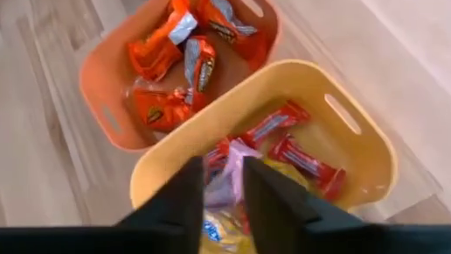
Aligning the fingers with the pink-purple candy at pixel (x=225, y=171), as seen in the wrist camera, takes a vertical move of six centimetres down.
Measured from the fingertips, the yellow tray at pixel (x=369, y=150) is twelve centimetres away.
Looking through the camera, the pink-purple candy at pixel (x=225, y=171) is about twenty-two centimetres away.
